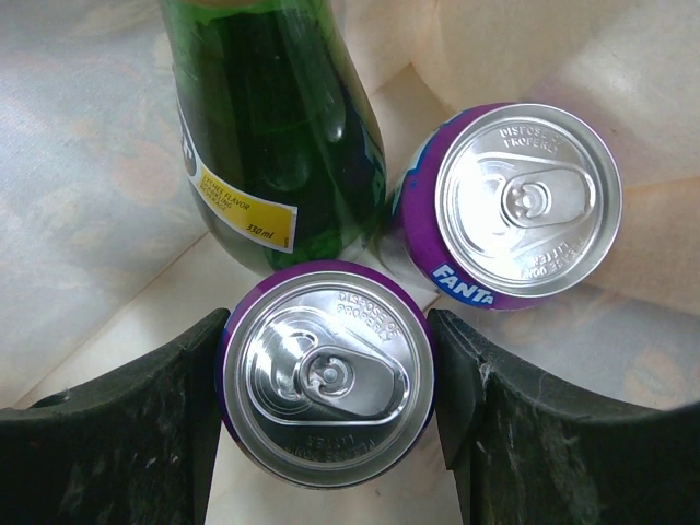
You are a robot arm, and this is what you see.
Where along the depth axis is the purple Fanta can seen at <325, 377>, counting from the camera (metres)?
0.110 m
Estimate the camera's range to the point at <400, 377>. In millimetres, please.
112 mm
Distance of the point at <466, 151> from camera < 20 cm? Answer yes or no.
Yes
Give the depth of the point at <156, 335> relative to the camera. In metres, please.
0.218 m
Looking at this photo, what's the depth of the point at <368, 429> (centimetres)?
11.1 cm
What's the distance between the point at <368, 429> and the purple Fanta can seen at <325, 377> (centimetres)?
1.7 cm
